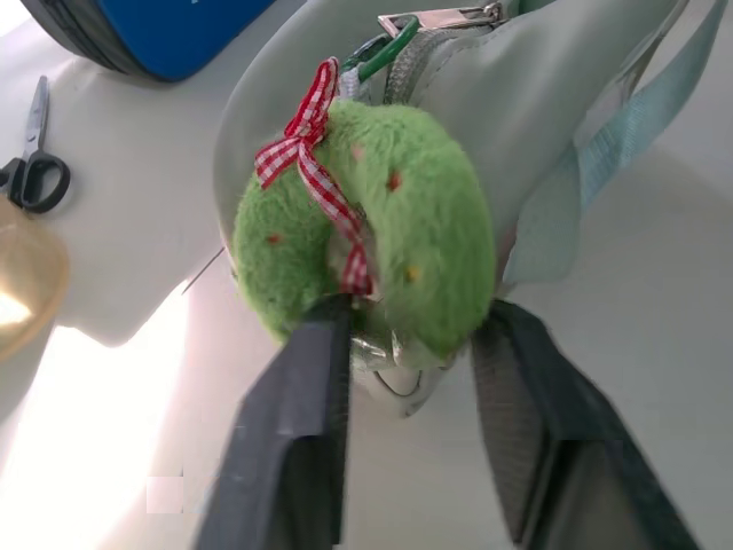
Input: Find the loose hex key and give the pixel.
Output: Not in frame
Input: From this vantage point, how far off is the green plush keychain located at <378, 218> (cm)? Leave out the unit.
Output: 8.2
